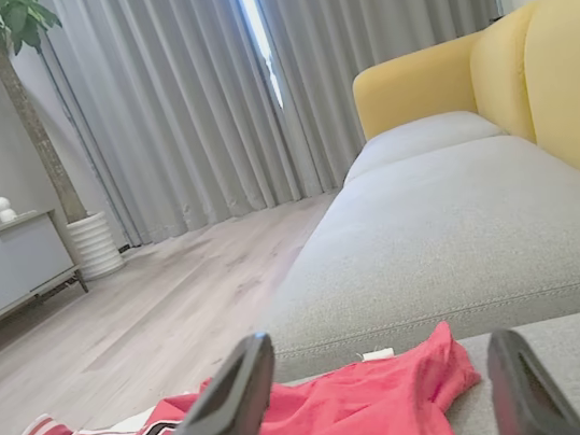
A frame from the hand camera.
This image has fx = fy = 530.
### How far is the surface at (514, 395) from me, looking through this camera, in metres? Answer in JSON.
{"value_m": 0.08}

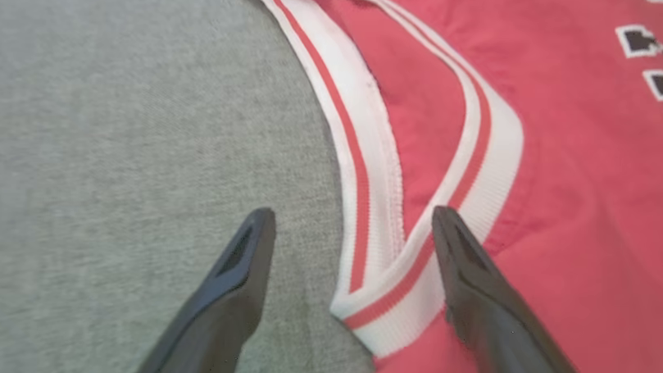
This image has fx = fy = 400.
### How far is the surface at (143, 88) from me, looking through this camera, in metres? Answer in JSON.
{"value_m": 0.15}

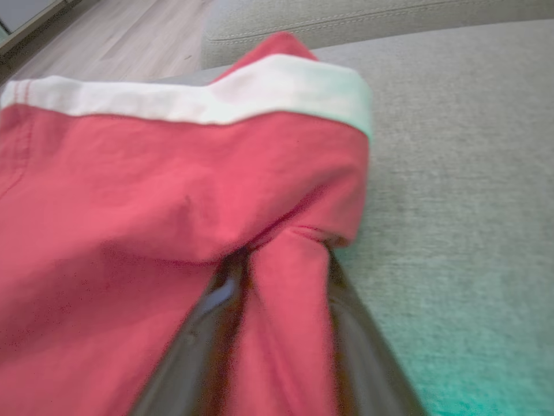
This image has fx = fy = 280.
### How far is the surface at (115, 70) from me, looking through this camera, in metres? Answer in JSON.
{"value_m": 1.33}

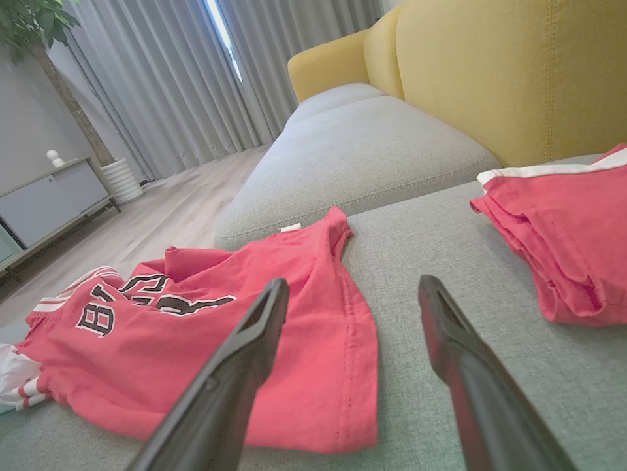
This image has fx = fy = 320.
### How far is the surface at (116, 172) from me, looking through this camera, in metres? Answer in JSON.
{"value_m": 3.10}

